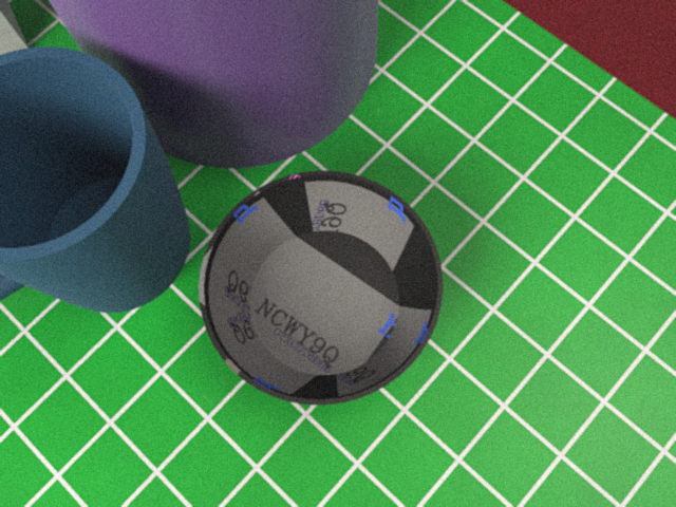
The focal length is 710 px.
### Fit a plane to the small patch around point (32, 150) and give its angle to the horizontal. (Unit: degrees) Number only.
86

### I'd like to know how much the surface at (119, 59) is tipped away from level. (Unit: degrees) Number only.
90

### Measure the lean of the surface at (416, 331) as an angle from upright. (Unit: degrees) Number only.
25

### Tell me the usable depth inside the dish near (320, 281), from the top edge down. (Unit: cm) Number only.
2.5

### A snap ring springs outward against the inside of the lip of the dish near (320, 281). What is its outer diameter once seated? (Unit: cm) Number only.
8.3

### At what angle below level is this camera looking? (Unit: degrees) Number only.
71

